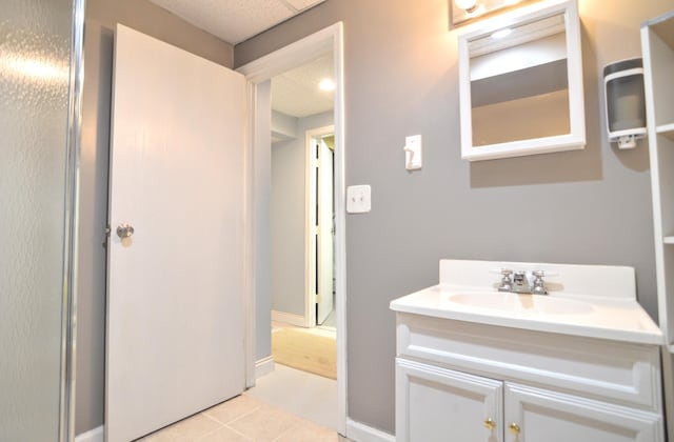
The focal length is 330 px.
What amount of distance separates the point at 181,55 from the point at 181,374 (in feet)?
5.53

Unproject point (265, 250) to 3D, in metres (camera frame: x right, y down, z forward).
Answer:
(-0.51, 0.22, 2.35)

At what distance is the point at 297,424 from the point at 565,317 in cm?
141

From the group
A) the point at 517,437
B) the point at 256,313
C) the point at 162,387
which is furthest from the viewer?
the point at 256,313

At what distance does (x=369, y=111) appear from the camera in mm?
1550

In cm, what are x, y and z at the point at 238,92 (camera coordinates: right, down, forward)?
(-61, -80, 202)

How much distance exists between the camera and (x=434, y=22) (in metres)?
1.37

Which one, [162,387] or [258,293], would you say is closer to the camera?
[162,387]

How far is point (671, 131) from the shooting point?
0.78 meters

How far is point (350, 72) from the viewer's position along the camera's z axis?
1613mm

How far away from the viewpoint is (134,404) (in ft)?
4.99

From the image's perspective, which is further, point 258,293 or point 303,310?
point 303,310

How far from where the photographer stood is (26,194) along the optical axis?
111 cm

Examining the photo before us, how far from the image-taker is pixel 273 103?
3.17 m

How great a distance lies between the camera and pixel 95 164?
1523 millimetres

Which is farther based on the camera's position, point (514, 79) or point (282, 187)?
point (282, 187)

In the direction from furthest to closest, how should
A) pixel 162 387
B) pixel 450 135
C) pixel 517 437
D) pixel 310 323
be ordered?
pixel 310 323 → pixel 162 387 → pixel 450 135 → pixel 517 437

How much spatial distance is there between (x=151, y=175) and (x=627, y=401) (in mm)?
1884

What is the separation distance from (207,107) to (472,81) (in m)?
1.40

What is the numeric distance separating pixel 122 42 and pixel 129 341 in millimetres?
1396

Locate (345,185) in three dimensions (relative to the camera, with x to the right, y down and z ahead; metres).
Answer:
(0.04, -0.17, 1.61)

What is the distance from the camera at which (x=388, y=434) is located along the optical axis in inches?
56.6

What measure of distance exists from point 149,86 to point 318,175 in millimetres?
2163
